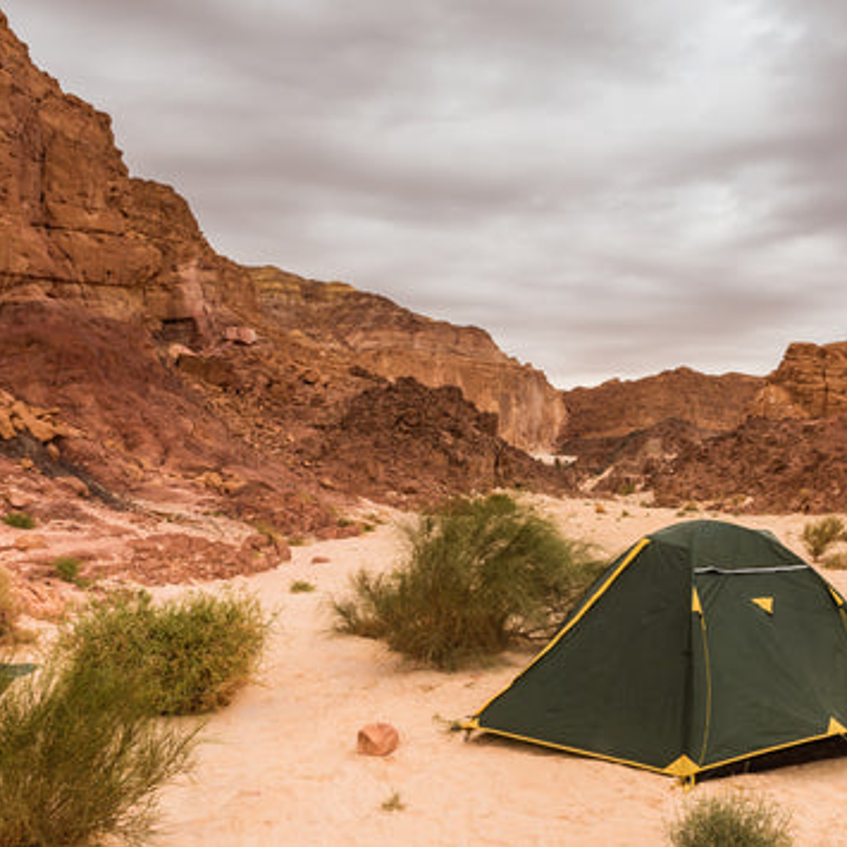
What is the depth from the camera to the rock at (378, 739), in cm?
564.5
